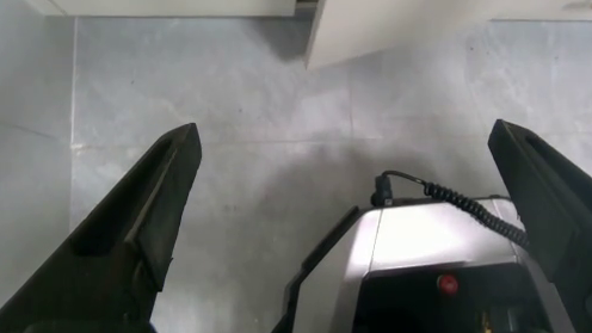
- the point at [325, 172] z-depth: 30.8 in
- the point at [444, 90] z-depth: 32.4 in
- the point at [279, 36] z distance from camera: 31.5 in
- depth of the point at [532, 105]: 33.0 in
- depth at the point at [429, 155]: 31.7 in
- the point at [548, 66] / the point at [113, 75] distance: 37.0 in
